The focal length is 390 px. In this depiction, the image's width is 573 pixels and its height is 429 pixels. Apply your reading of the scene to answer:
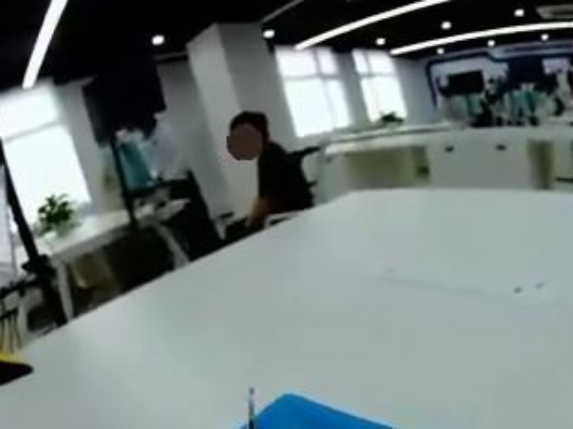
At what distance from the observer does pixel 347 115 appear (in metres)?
5.99

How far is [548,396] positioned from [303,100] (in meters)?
5.62

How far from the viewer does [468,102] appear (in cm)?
497.8

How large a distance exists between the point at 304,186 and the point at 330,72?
430.6 centimetres

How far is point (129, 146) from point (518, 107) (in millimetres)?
4872

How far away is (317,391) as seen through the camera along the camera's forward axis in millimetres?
339

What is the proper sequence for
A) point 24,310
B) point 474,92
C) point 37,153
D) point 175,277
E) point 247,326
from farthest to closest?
point 474,92, point 37,153, point 24,310, point 175,277, point 247,326

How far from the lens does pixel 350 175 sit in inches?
130.79

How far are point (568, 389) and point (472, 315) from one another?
0.538ft

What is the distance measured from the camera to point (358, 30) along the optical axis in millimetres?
5573

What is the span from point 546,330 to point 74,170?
4468 mm

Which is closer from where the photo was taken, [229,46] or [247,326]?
[247,326]

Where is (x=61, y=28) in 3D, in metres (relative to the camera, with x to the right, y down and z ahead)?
(-2.090, -1.941, 3.048)

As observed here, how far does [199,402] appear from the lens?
0.35 metres

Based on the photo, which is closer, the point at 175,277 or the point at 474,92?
the point at 175,277

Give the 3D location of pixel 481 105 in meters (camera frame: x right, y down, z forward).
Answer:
(2.735, -1.621, 4.865)

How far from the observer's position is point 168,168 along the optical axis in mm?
2072

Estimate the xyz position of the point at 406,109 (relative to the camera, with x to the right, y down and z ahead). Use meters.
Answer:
(1.870, -1.685, 5.768)

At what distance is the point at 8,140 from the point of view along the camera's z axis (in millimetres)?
3391

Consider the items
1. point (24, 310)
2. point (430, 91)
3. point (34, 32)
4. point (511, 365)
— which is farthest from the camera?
point (430, 91)

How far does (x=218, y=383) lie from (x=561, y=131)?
9.434ft

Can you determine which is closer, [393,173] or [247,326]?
[247,326]

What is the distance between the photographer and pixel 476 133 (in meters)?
2.53
